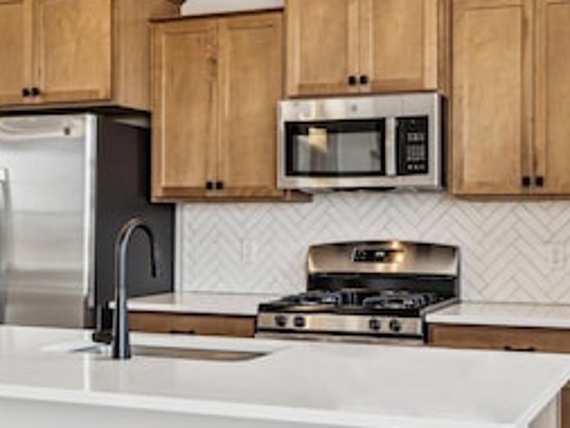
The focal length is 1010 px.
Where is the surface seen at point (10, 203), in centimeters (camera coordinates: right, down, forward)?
(-129, -5, 476)

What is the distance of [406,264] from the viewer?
4803mm

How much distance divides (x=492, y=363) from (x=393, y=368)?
0.90 ft

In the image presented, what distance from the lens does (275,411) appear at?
6.74 ft

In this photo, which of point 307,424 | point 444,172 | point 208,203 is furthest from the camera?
point 208,203

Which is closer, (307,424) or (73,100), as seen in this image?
(307,424)

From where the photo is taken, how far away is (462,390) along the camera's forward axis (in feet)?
7.15

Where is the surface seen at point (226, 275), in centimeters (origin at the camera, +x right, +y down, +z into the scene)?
(-31, 33, 530)

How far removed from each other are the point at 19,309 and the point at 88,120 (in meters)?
0.95

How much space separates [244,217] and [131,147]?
699mm

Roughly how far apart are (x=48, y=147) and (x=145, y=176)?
1.91ft

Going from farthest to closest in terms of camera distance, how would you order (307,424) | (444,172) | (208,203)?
1. (208,203)
2. (444,172)
3. (307,424)

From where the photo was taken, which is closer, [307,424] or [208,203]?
[307,424]

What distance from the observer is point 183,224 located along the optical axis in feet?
17.8

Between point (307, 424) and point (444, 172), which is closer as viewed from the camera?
point (307, 424)

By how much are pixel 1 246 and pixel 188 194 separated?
0.92 meters

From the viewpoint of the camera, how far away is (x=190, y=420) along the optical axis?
7.88 feet

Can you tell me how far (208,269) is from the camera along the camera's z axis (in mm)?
5349

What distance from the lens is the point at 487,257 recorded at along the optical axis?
4704 mm

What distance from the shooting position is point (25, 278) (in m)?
4.73

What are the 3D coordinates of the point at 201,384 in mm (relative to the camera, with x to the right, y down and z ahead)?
(-191, 391, 2321)

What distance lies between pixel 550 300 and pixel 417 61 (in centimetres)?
124

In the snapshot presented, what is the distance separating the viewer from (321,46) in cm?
461
